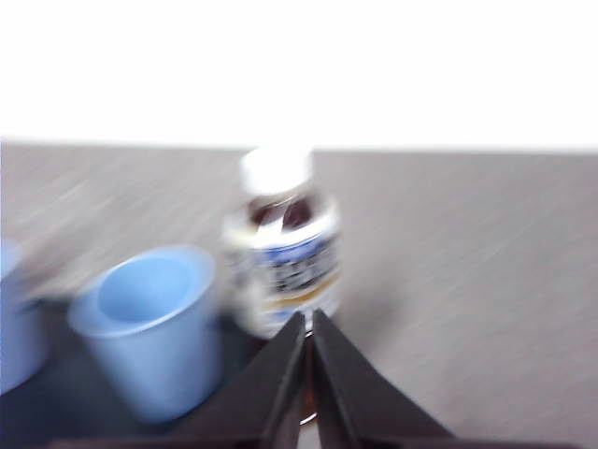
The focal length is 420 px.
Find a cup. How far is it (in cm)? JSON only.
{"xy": [137, 301], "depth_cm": 32.8}
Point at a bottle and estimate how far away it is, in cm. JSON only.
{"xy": [281, 238], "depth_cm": 23.0}
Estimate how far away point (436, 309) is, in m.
0.404
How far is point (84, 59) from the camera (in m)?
0.727
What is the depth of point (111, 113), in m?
0.782
